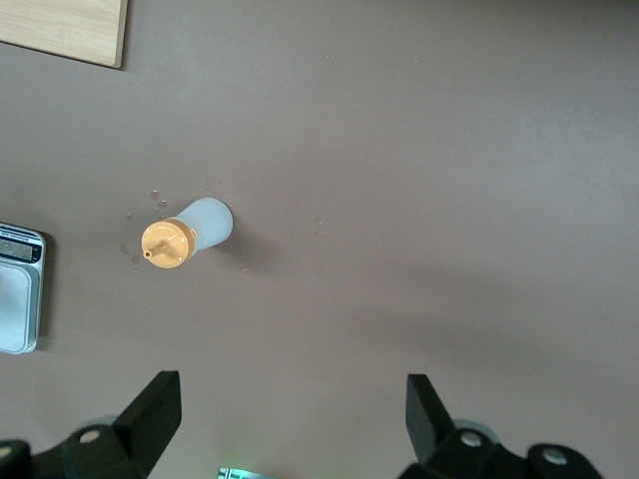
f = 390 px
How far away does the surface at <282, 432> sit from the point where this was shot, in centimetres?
65.6 centimetres
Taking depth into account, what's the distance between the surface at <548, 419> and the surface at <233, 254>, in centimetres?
58.0 centimetres
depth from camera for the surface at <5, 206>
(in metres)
0.585 metres
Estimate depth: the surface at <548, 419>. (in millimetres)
632 millimetres
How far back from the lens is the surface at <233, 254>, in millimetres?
590 millimetres
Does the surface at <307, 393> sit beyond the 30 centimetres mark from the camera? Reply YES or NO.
YES
